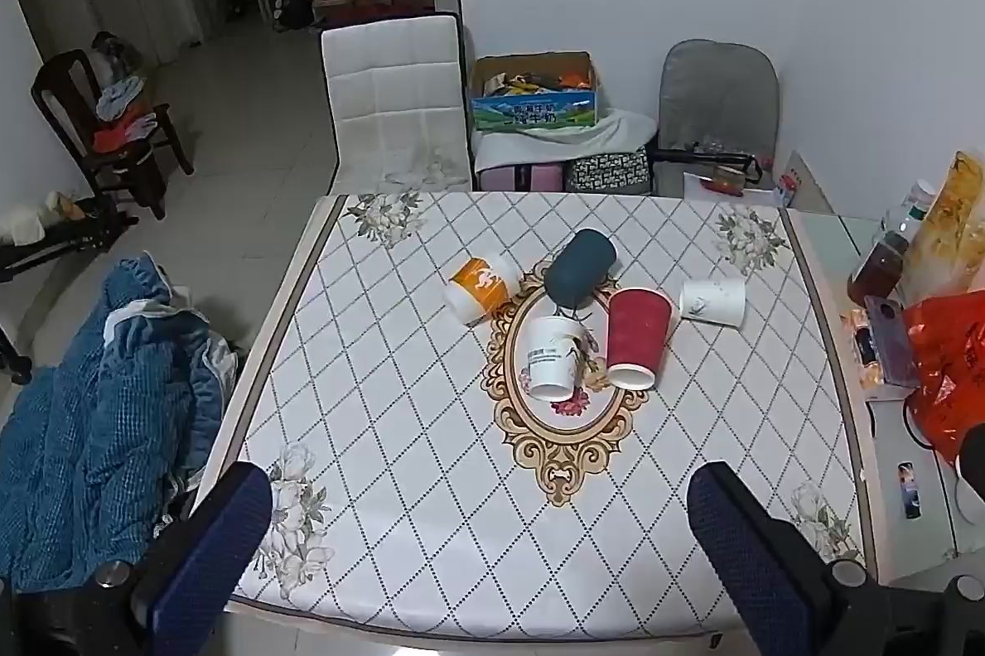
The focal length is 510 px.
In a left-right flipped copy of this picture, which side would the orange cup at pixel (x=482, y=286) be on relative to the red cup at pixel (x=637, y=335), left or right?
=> Right
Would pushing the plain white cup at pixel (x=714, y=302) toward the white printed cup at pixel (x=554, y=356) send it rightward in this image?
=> No
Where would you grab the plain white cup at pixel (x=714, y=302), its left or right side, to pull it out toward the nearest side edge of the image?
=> Right
